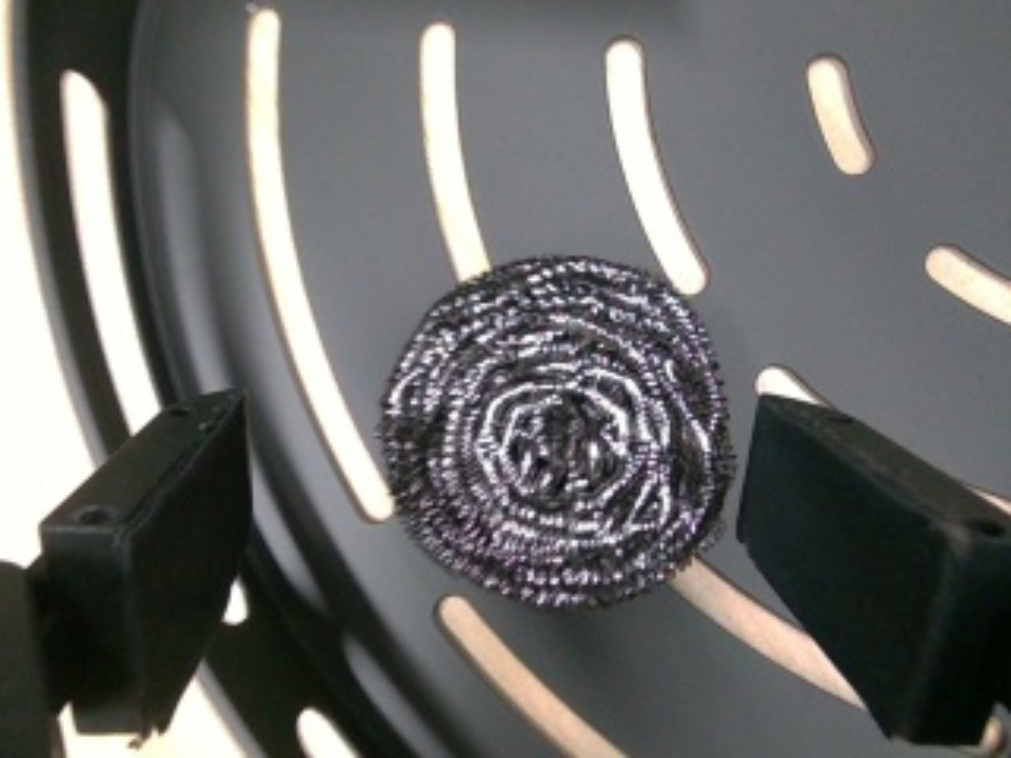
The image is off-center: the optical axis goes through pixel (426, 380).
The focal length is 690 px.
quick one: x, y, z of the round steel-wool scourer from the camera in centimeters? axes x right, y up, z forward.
1.9, -0.7, 10.5
